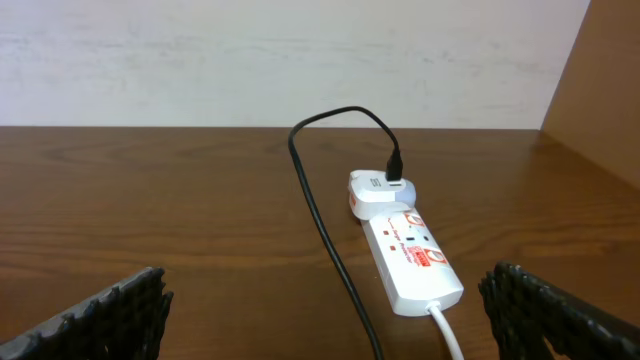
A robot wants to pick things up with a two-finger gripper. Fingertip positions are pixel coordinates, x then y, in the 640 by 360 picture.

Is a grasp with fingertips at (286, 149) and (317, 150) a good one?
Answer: No

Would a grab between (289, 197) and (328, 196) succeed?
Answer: Yes

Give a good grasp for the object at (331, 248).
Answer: [[298, 197], [319, 195]]

